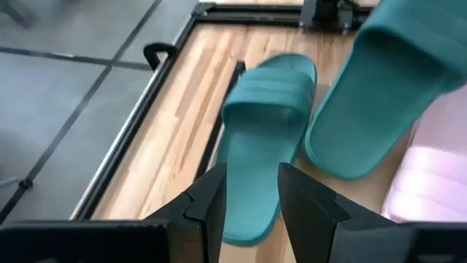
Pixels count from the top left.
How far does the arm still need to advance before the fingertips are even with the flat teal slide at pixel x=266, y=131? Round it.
16cm
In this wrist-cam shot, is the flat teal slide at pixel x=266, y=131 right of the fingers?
yes
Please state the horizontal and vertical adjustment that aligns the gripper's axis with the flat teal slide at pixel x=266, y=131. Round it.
3cm to the right; 4cm down
